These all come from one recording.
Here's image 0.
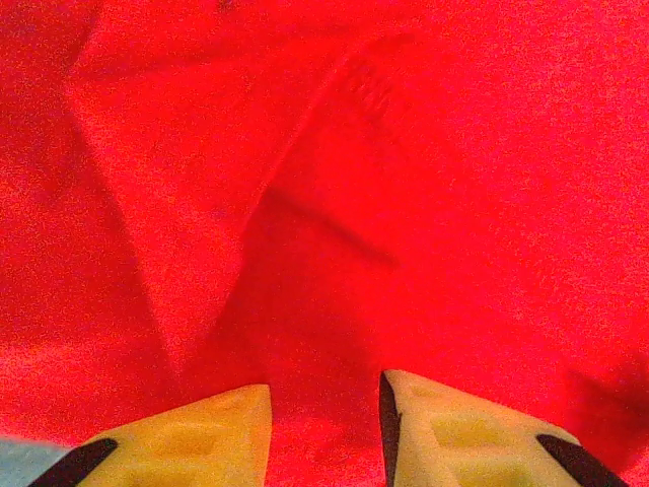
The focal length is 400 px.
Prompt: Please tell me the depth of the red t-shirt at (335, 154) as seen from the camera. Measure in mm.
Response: 90

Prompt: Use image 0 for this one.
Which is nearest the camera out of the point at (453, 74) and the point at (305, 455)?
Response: point at (453, 74)

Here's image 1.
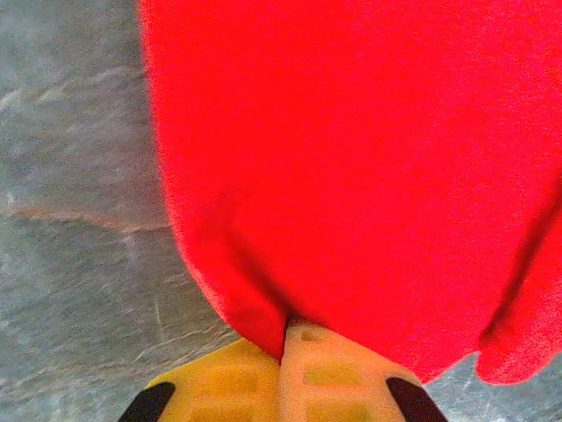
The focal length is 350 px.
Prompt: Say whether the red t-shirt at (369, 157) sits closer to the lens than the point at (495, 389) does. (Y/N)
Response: Y.

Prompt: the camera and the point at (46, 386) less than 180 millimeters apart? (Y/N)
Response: Y.

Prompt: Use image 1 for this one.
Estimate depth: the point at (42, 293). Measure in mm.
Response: 71

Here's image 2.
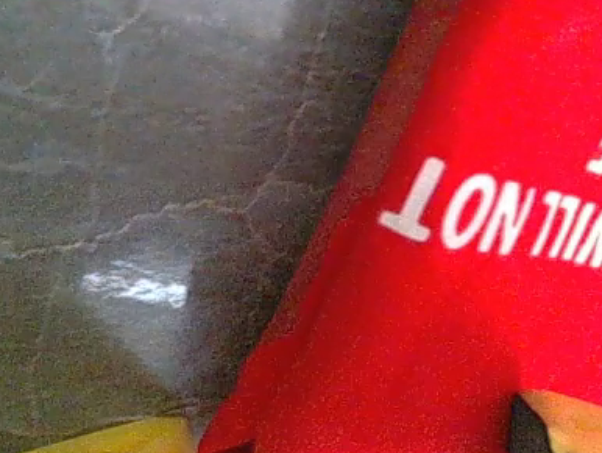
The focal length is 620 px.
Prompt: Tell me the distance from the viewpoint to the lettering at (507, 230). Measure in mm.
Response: 80

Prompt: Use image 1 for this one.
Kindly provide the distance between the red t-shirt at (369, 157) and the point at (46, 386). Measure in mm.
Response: 93

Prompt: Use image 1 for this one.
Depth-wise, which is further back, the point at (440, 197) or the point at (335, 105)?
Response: point at (440, 197)

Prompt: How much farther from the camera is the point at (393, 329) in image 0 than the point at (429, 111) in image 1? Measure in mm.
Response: 22

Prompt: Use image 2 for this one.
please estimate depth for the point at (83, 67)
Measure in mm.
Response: 63

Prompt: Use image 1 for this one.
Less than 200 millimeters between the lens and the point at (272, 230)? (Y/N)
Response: Y.

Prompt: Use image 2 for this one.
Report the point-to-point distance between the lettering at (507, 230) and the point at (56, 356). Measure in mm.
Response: 60

